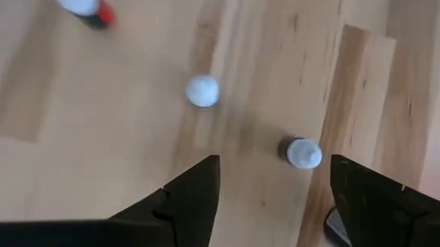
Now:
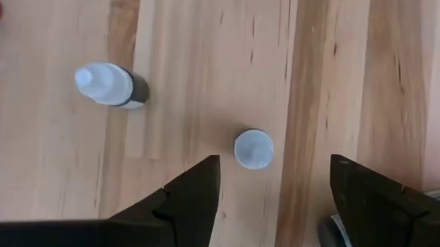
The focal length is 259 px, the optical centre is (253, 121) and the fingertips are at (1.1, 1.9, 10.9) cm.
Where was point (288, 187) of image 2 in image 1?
[315, 185]
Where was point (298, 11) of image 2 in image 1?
[339, 52]
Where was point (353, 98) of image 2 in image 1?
[373, 125]
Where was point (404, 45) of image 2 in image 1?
[415, 89]
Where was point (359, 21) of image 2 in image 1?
[384, 65]
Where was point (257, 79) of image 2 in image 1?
[303, 98]
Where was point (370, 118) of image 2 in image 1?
[383, 143]
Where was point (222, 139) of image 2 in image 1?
[270, 142]
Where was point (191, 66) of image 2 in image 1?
[254, 80]
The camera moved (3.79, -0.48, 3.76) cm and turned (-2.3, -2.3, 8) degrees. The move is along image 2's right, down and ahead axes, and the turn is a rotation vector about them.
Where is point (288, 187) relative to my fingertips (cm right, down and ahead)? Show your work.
Same point in image 1: (315, 185)
Lens distortion: small
Without the rotation = (315, 185) rotated by (2.3, 2.3, -8) degrees = (333, 165)
Parallax in x = 333 − 288 = 45 px
Pixels from centre = 333 − 253 = 80 px
Depth = (focal length × move right − pixels from centre × move ahead) / parallax = (259 × 3.79 − 80 × 3.76) / 45 = (981.61 − 300.8) / 45 = 680.81 / 45 = 15.1 cm
Right of the camera = (x − centre x) × depth / focal length = (288 − 253) × 15.1 / 259 = 2.0 cm
Down from the camera = (y − centre y) × depth / focal length = (187 − 121) × 15.1 / 259 = 3.8 cm
Offset = (right, down, depth) − fingertips = (2.0, 3.8, 15.1) − (1.1, 1.9, 10.9) = (0.9, 1.9, 4.2) cm
Between the fingers? no
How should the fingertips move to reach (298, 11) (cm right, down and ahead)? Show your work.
Same point in image 1: (339, 52)
Lens distortion: small
Without the rotation = (339, 52) rotated by (2.3, 2.3, -8) degrees = (340, 27)
Parallax in x = 340 − 298 = 42 px
Pixels from centre = 340 − 253 = 87 px
Depth = (focal length × move right − pixels from centre × move ahead) / parallax = (259 × 3.79 − 87 × 3.76) / 42 = (981.61 − 327.12) / 42 = 654.49 / 42 = 15.6 cm
Right of the camera = (x − centre x) × depth / focal length = (298 − 253) × 15.6 / 259 = 2.7 cm
Down from the camera = (y − centre y) × depth / focal length = (11 − 121) × 15.6 / 259 = -6.6 cm
Offset = (right, down, depth) − fingertips = (2.7, -6.6, 15.6) − (1.1, 1.9, 10.9) = (1.6, -8.5, 4.7) cm
Between the fingers? no
